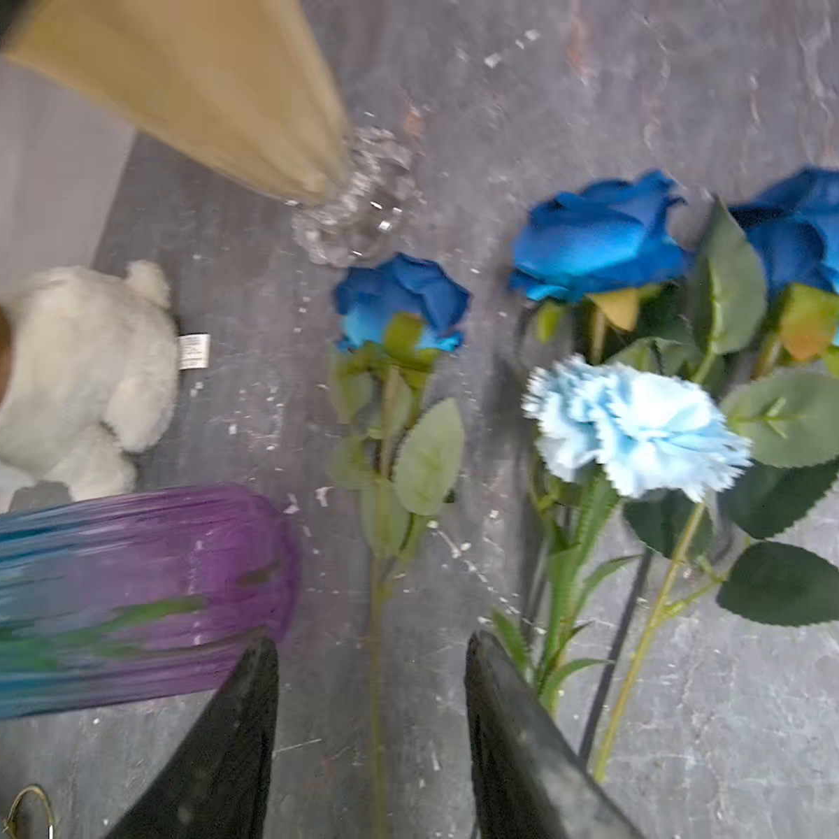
**What advance is still needed to bring the fingertips level with the blue tulip seen at (409, 284)?**
15.1 centimeters

**Camera-to-green leaf seen at (782, 586) range?**
15.0 centimeters

**quick check: the blue tulip seen at (409, 284) left or right of the tool tip**
right

**Per the end effector's camera, does it need to go up or down to point at the blue tulip seen at (409, 284)?**
up

